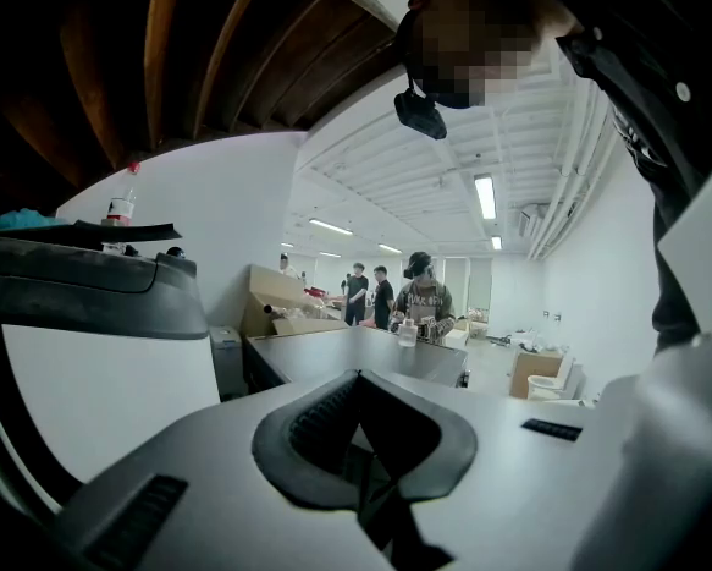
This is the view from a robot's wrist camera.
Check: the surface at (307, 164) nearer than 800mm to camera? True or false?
False.
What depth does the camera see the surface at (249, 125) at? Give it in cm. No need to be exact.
103cm.
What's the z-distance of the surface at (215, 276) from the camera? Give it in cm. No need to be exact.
114cm.
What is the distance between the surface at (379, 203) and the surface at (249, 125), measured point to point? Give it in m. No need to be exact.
2.58m.
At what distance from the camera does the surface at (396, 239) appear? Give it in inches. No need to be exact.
194in.
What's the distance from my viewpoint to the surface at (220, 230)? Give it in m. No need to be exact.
1.12m.
